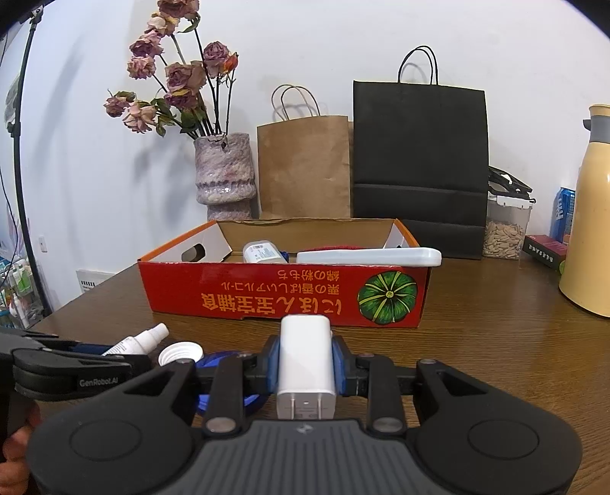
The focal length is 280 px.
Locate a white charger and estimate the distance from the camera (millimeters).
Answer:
[306,368], 105 millimeters

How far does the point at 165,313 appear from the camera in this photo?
1.070 feet

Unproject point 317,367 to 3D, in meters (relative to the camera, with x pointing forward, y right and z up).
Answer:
(0.105, 0.004, -0.036)

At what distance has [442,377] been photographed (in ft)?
0.263

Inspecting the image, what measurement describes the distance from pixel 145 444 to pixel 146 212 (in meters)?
0.889

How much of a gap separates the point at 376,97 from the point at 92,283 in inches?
48.34

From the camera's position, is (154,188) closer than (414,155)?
No

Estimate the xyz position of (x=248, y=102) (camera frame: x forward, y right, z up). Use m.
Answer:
(0.576, -0.137, 0.411)

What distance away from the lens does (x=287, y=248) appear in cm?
50.7

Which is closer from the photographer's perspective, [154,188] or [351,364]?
[351,364]

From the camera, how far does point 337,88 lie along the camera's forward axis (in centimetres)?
52.1

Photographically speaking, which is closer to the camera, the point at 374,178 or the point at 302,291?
the point at 302,291

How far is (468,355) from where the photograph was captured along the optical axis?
0.231 meters

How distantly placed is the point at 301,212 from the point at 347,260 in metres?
0.280

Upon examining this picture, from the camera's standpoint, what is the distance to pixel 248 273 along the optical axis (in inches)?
11.00

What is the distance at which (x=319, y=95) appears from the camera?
535 mm

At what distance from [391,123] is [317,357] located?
18.45 inches

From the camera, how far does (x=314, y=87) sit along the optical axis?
0.530 m
